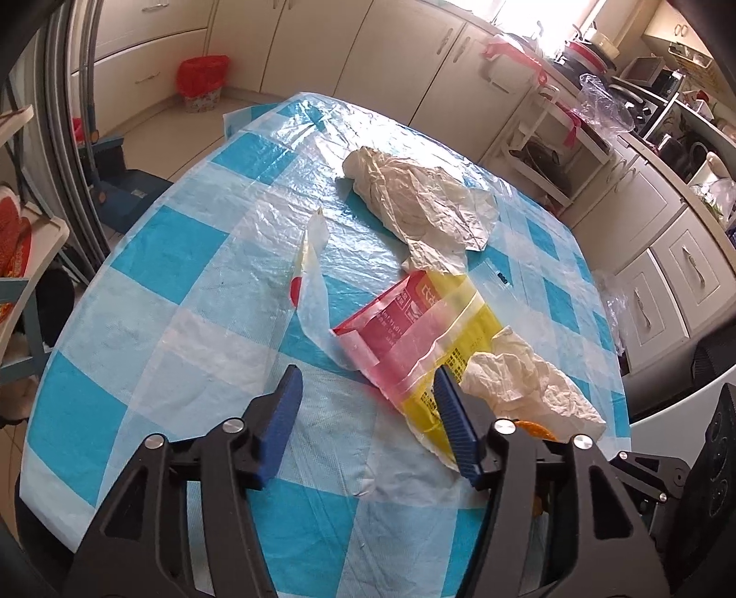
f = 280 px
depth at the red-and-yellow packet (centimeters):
15
